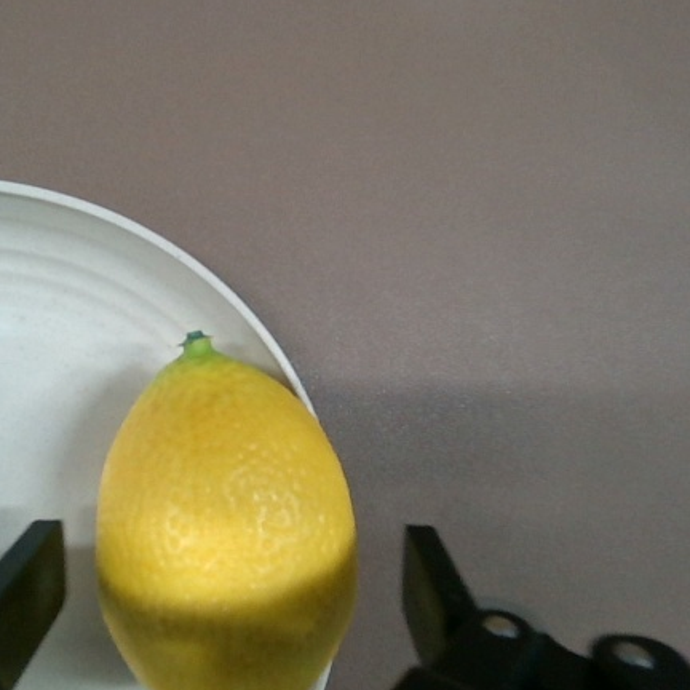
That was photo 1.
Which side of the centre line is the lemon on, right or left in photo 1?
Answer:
left
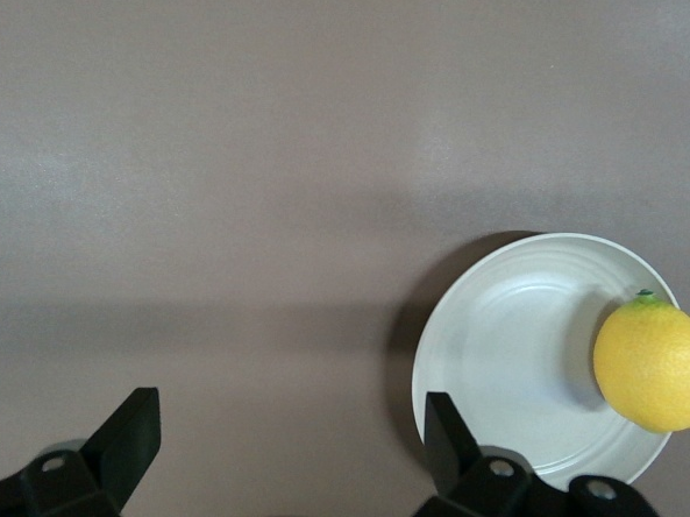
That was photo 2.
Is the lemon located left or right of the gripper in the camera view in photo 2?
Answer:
right
